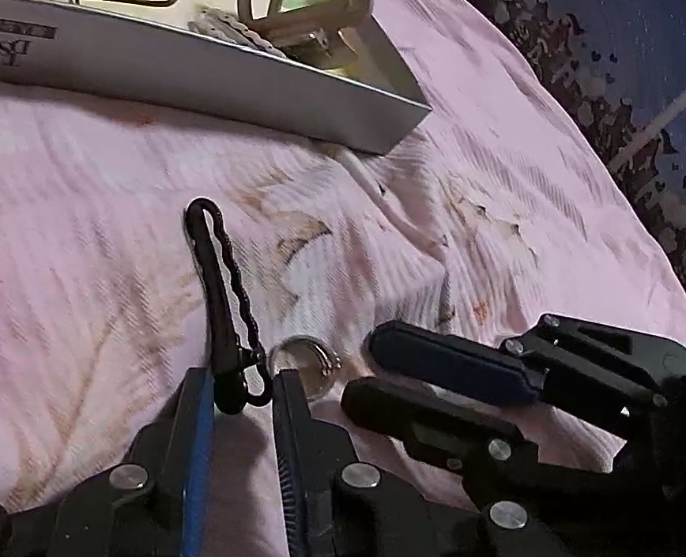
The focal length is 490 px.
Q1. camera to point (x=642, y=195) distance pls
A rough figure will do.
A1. Around 100 centimeters

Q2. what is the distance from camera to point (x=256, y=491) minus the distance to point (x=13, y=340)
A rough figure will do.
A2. Around 2 centimeters

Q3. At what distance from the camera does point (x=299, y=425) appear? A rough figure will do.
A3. Around 10 centimeters

